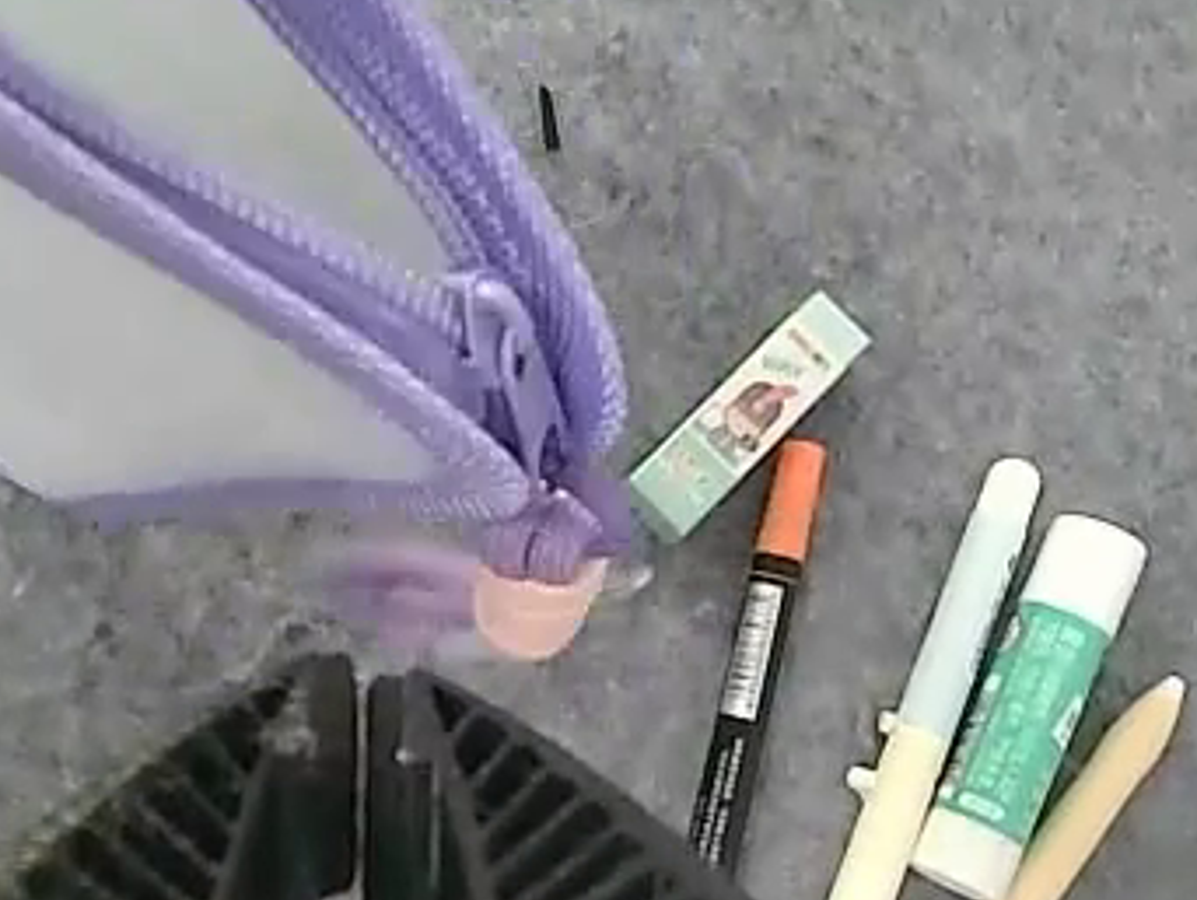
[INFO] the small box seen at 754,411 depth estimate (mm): 339
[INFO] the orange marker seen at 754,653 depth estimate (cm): 32.9
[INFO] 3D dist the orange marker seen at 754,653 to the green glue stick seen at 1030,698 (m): 0.056
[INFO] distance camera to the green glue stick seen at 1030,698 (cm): 32.4
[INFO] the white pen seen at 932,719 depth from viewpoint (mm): 327
